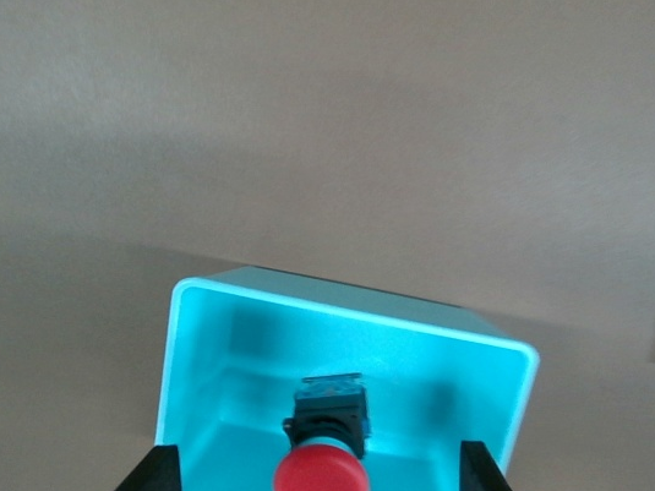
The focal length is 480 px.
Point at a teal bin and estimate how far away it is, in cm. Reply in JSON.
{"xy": [448, 380], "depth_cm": 26.9}
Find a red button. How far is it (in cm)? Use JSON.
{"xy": [320, 484], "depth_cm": 19.6}
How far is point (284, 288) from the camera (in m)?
0.22
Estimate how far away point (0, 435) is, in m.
0.28
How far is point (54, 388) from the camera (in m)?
0.28
